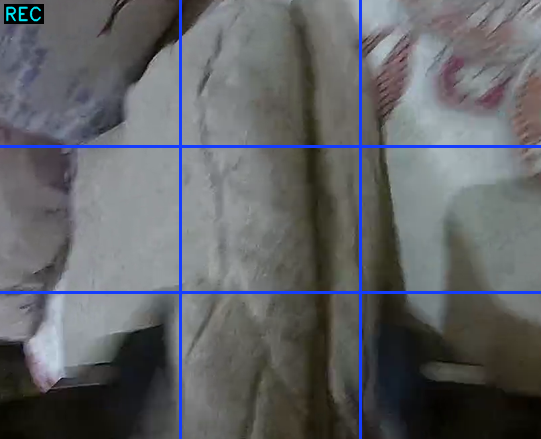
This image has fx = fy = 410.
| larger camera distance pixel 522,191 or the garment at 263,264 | the garment at 263,264 |
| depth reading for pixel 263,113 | 4.5 inches |
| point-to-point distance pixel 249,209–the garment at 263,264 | 0.6 inches |
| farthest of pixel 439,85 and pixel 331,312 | pixel 331,312 |
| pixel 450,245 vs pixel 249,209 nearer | pixel 450,245 |
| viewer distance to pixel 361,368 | 4.1 inches |
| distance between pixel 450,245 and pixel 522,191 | 0.8 inches |
